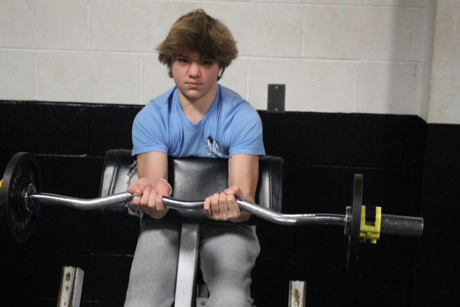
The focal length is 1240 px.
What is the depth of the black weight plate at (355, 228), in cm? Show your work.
Opposite edges: (359, 174), (351, 270)
Physical size: about 28.8 cm
Apparent size = sqrt((359 - 351)^2 + (270 - 174)^2) = 96 px
Distance = focal length * physical size / apparent size = 1240 * 28.8 / 96 = 372.0 cm
